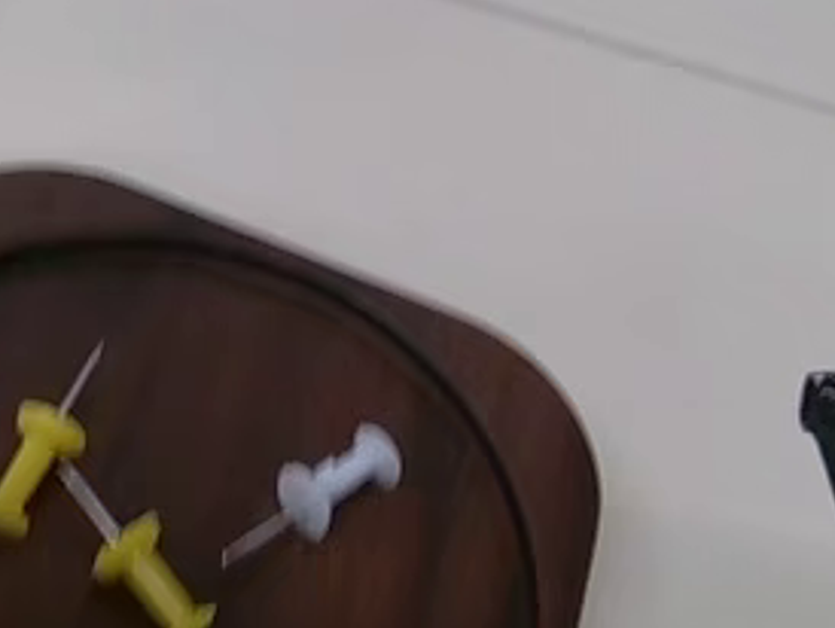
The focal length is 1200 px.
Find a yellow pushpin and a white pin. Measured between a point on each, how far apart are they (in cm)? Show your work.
Yellow pushpin: pixel (53, 434), depth ≈ 14.4 cm
White pin: pixel (309, 492), depth ≈ 14.3 cm
Difference across the image ≈ 3.1 cm
Depth difference = 14.4 − 14.3 = 0.1 cm
Distance = √(difference across the image² + depth difference²) = √(3.1² + 0.1²) = 3.1 cm
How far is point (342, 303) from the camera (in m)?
0.16
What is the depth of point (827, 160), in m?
0.21
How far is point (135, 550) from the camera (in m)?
0.14
